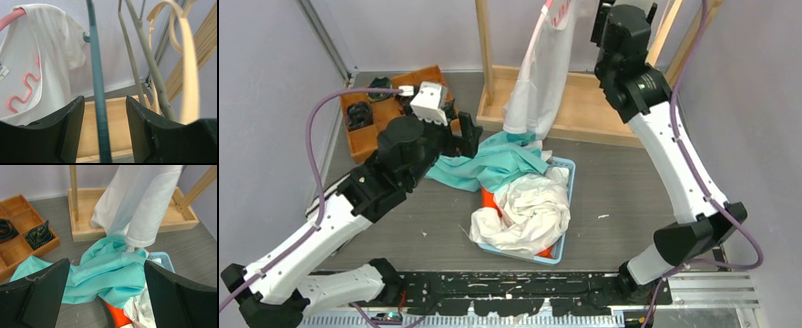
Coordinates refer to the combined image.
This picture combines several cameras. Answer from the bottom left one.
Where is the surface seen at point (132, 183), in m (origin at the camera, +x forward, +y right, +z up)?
(0.272, 0.049, 0.132)

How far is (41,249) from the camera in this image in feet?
1.433

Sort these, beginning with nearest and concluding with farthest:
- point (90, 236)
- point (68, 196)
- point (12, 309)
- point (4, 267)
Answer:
point (12, 309)
point (4, 267)
point (90, 236)
point (68, 196)

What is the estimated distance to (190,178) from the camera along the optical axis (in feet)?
2.427

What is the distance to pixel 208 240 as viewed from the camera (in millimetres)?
630

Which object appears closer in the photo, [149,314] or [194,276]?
[149,314]

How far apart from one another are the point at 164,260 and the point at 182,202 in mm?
361

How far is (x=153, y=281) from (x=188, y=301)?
5.1 centimetres

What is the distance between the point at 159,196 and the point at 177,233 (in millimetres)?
480

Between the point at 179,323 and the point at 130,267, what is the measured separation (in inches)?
8.67

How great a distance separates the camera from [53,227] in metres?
0.529

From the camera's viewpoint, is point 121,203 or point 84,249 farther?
point 84,249

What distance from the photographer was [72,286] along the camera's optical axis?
360 mm

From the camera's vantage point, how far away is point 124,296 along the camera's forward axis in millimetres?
298

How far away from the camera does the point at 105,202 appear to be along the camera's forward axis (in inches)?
20.51

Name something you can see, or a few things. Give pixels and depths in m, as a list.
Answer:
- teal cloth [101,273]: 0.335 m

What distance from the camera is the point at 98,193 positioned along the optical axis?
0.610 meters

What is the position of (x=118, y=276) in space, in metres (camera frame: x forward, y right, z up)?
(0.302, 0.022, -0.066)
